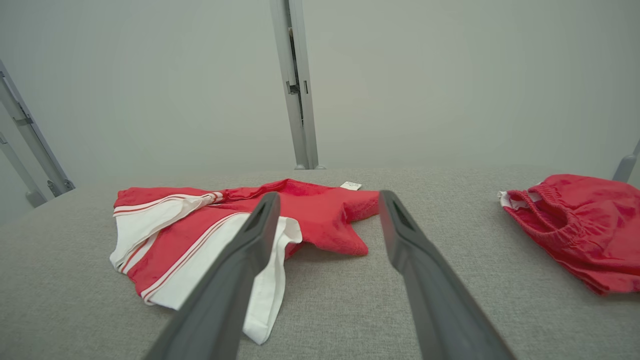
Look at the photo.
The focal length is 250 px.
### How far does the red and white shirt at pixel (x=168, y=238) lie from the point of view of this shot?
Somewhere near 279 mm.

